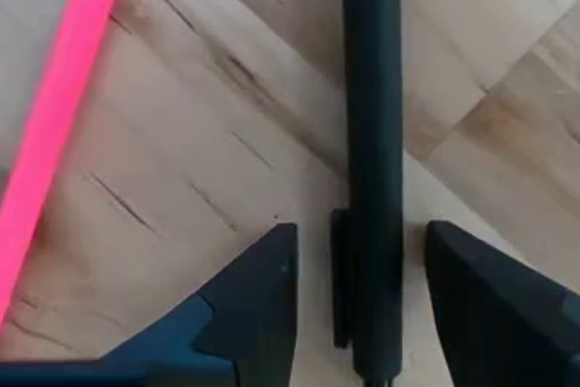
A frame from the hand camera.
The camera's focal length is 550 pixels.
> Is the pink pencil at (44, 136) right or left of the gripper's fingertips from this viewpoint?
Left.
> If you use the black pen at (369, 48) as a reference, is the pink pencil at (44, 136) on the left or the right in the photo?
Left.
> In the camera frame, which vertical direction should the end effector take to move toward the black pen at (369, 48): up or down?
Up.
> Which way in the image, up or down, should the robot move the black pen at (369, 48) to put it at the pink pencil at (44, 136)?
Down.
